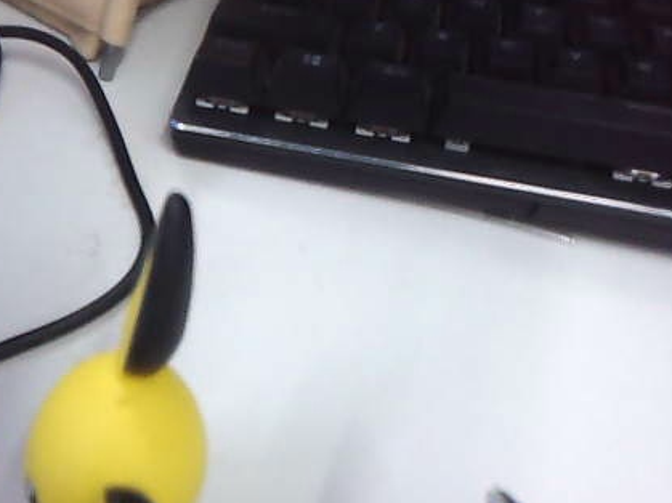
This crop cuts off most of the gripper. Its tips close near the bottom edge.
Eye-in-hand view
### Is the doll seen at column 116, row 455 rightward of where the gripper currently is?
Nope.

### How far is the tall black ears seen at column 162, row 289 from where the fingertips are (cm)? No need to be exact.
3 centimeters.

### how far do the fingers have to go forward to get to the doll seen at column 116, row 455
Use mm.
12 millimeters.

